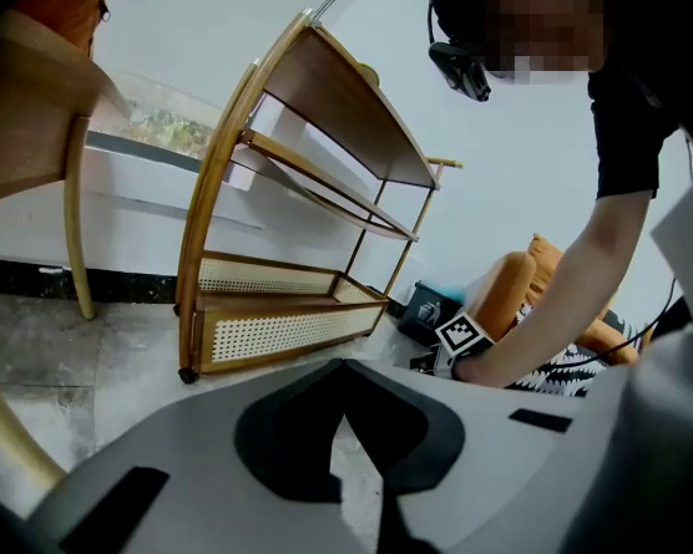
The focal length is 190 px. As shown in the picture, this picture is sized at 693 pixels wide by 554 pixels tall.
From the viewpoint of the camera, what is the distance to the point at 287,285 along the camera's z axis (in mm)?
726

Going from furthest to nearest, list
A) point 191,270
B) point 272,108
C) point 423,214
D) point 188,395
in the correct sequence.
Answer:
point 423,214
point 272,108
point 188,395
point 191,270

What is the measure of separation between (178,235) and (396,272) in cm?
74.2

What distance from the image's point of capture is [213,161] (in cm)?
19.1

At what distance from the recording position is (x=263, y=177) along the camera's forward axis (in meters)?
0.487

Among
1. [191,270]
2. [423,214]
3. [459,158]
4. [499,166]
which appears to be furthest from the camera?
[459,158]

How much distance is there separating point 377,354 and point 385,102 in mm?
787

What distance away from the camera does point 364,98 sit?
0.965 feet

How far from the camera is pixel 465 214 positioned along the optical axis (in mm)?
1018

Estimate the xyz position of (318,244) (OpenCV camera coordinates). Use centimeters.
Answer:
(-12.1, -13.9, 79.2)

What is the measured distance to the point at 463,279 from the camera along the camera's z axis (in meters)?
1.030

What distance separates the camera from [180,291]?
0.420m

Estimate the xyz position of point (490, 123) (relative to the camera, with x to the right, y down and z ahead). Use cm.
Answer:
(99.7, -104.0, 86.6)

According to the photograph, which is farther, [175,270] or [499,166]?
[499,166]

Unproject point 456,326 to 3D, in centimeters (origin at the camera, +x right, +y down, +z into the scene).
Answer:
(19.2, 8.9, 29.7)

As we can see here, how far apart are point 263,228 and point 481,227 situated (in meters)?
1.163

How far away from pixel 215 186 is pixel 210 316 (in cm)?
20.4

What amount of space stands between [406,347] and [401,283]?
0.476 metres

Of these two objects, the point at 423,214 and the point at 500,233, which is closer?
the point at 423,214

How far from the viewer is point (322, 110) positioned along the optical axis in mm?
385

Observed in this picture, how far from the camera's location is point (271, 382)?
7.8cm

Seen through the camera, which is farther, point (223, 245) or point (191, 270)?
point (223, 245)

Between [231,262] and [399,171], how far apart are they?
660mm
